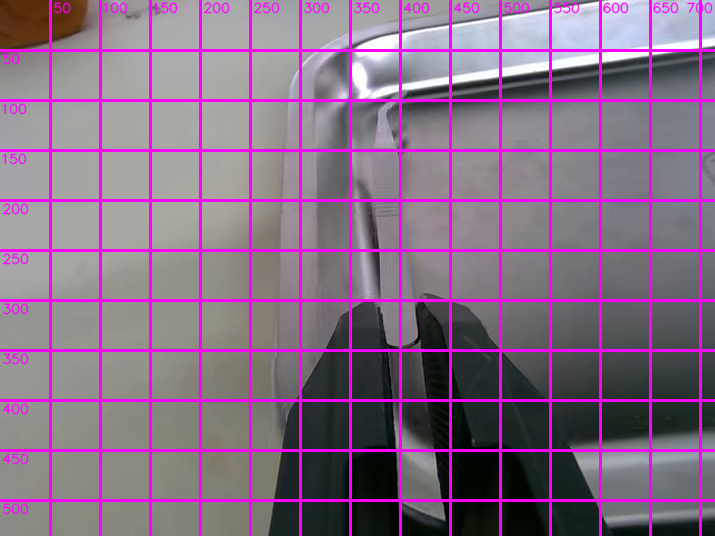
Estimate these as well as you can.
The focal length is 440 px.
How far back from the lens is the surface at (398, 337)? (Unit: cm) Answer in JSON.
{"estimate_cm": 10.1}
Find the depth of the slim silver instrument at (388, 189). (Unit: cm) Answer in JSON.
{"estimate_cm": 15.4}
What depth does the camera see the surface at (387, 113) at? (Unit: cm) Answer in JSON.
{"estimate_cm": 18.9}
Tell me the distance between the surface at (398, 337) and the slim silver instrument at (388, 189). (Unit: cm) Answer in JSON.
{"estimate_cm": 6.8}
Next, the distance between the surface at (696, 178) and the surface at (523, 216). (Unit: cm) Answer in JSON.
{"estimate_cm": 6.4}
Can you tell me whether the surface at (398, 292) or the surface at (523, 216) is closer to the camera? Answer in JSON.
{"estimate": "surface at (398, 292)"}
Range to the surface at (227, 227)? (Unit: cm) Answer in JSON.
{"estimate_cm": 18.9}
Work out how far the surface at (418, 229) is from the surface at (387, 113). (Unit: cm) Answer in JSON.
{"estimate_cm": 6.6}
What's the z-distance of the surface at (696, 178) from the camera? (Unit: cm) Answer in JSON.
{"estimate_cm": 15.2}
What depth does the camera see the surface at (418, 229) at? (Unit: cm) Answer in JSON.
{"estimate_cm": 15.0}
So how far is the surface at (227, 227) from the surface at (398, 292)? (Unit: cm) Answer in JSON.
{"estimate_cm": 10.2}
